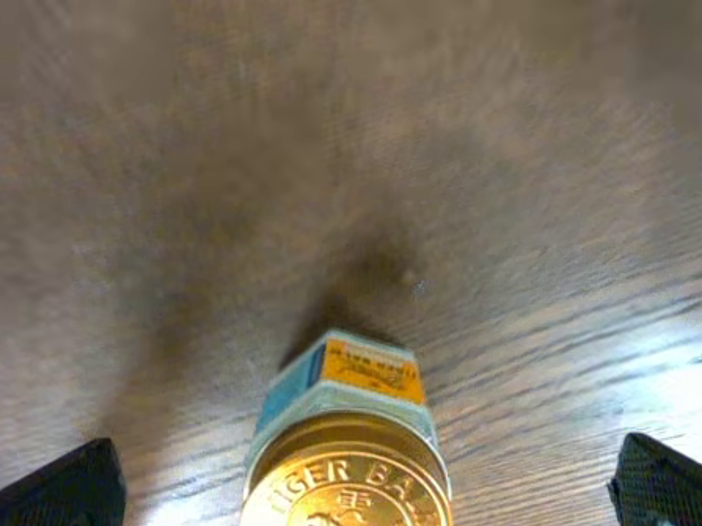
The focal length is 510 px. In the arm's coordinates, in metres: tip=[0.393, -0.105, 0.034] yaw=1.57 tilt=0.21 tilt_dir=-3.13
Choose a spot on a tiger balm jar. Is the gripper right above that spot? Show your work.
Tiger balm jar: pixel (346, 489)
Going straight down, the gripper lands at: (369, 464)
Offset right in the image: about -0.004 m
Offset up in the image: about -0.002 m
Image right, in the arm's axes = (cos(yaw), sin(yaw)) = (cos(1.57), sin(1.57)) = (0.001, 1.000)
Image up, in the arm's axes = (-sin(yaw), cos(yaw)) = (-1.000, 0.001)
Move = offset right * image right + offset up * image up = -0.004 * (0.001, 1.000) + (-0.002) * (-1.000, 0.001) = (0.002, -0.004) m
Goal = tip + move = (0.393, -0.105) + (0.002, -0.004) = (0.395, -0.109) m
Length of the move = sqrt(0.002^2 + (-0.004)^2) = 0.004 m
Lined up (within 0.02 m)? 0.004 < 0.02, so yes
